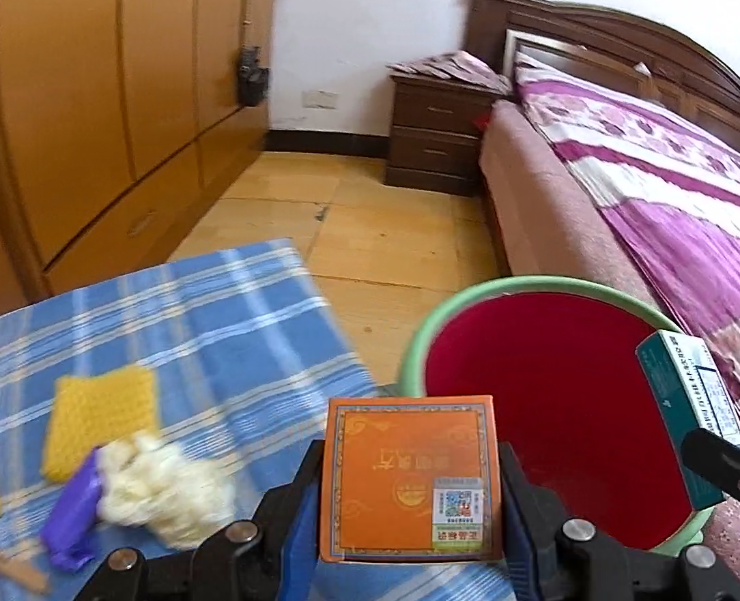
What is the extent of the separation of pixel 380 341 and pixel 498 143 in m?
0.86

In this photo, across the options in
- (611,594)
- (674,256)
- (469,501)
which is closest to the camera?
(611,594)

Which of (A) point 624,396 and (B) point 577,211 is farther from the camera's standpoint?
(B) point 577,211

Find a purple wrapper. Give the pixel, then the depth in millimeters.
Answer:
(74, 514), 156 millimeters

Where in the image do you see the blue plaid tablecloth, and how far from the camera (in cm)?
[258, 330], 30.7 cm

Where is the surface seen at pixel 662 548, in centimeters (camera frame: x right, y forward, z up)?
(16.1, 16.1, -13.6)

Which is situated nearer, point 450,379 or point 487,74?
point 450,379

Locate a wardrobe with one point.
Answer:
(101, 64)

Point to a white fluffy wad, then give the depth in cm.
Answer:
(162, 487), 16.9 cm

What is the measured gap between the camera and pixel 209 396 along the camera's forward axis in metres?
0.26

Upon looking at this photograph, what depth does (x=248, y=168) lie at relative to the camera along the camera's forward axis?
1912mm

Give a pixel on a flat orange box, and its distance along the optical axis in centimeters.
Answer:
[411, 480], 9.3 centimeters

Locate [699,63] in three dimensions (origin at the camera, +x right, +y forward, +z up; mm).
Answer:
(1641, 1419, 1324)

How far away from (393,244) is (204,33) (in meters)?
1.03

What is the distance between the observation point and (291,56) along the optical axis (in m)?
1.81

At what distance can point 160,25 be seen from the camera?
88.1cm

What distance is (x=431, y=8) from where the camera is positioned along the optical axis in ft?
5.27

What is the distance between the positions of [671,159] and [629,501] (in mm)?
1509

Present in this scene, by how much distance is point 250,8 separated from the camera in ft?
4.51

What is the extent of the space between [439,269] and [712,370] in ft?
4.04

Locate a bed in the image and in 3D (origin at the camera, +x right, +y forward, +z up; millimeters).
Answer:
[729,221], at (968, 826, 253)

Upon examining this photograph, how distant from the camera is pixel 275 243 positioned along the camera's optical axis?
1.333 feet

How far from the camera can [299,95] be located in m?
1.95
